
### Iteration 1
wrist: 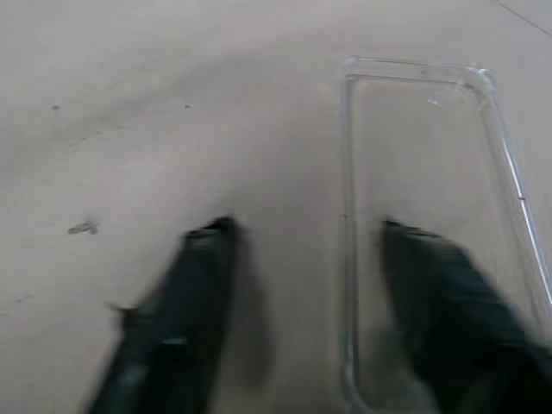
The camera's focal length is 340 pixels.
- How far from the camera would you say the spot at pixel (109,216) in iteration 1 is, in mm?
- 101 mm

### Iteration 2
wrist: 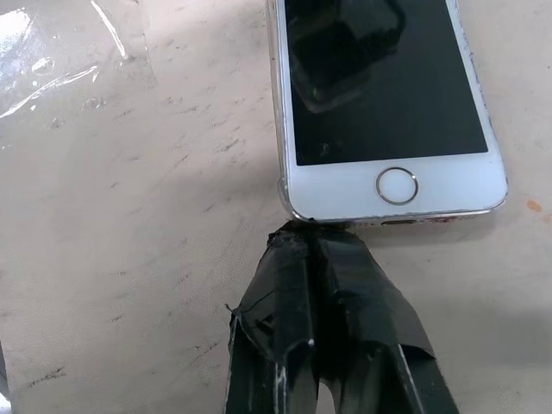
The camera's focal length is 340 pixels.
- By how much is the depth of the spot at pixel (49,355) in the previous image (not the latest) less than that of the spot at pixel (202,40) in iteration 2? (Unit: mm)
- 43 mm
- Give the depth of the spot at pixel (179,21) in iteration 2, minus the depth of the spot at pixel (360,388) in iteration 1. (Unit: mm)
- 42 mm
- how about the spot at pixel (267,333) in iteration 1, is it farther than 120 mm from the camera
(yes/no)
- no
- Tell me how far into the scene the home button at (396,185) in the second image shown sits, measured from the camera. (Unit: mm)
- 90 mm
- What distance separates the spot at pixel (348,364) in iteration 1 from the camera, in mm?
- 89 mm
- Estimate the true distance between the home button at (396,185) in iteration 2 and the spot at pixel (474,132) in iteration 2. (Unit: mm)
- 28 mm
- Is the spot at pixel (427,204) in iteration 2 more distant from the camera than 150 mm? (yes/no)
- no
